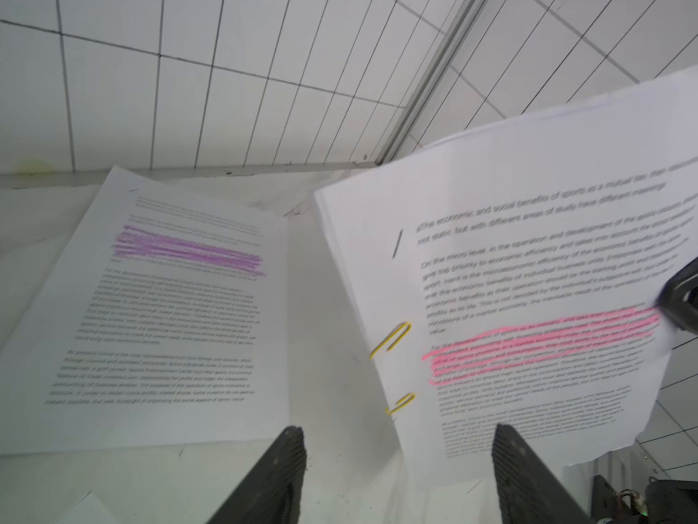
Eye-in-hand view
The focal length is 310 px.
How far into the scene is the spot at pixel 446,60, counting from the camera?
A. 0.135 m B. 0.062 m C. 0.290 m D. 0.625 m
D
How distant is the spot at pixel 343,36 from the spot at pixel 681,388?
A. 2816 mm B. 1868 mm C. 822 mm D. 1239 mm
C
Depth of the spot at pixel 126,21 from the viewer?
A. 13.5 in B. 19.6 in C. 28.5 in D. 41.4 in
A
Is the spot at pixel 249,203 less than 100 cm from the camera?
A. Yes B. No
A
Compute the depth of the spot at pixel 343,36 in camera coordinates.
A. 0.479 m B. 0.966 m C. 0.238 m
A
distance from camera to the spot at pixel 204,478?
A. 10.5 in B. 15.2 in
A
